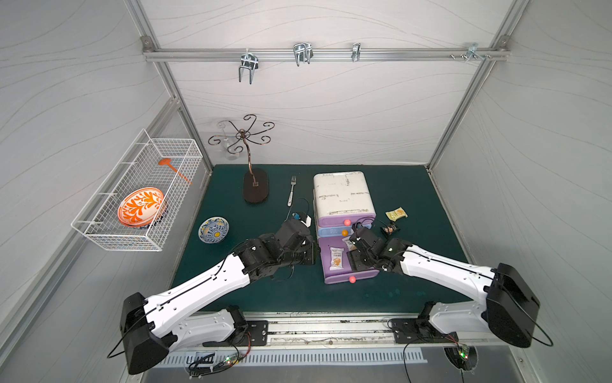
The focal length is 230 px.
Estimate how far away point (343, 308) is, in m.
0.80
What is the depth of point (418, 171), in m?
1.25
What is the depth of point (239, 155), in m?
1.06
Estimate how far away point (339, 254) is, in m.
0.90
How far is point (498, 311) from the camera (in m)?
0.42
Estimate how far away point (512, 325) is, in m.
0.41
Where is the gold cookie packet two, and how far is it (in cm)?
(394, 215), 103.1 cm
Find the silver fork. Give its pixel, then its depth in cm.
(293, 181), 116.2 cm
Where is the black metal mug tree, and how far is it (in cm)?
(255, 184), 112.9 cm
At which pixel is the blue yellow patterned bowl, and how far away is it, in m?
(213, 229), 0.975 m
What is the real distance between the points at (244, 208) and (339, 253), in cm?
48.1
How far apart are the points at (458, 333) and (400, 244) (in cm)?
42.3
